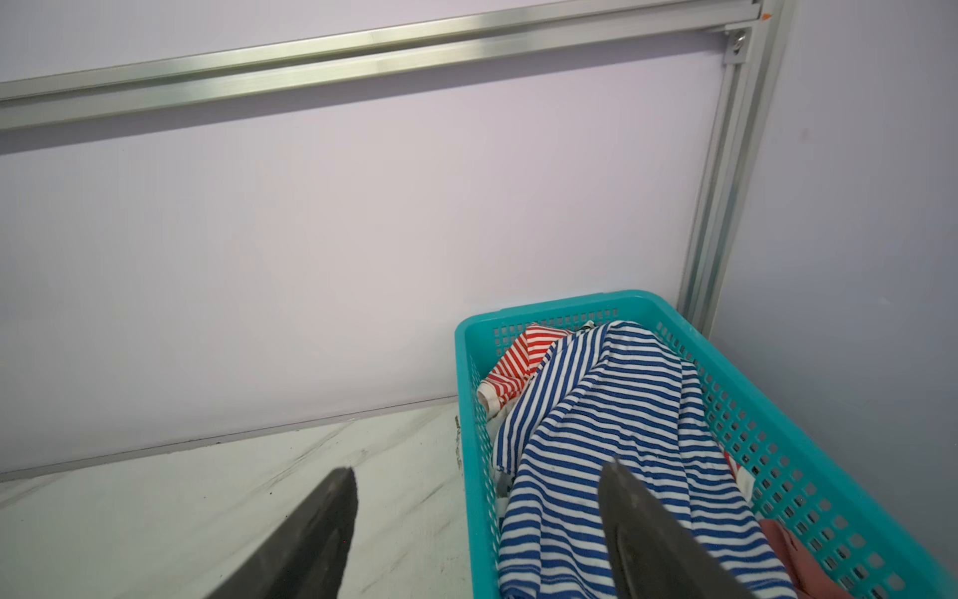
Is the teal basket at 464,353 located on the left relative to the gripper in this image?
Yes.

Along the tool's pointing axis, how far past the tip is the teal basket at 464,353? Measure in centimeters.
Roughly 25.5 centimetres ahead of the tips.

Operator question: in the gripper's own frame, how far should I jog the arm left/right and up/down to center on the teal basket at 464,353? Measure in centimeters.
It's 1.2 centimetres to the left and 14.2 centimetres down in the gripper's frame.

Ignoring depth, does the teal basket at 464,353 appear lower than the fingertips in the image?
No.

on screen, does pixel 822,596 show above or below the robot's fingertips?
Pixel 822,596 appears below the robot's fingertips in the frame.

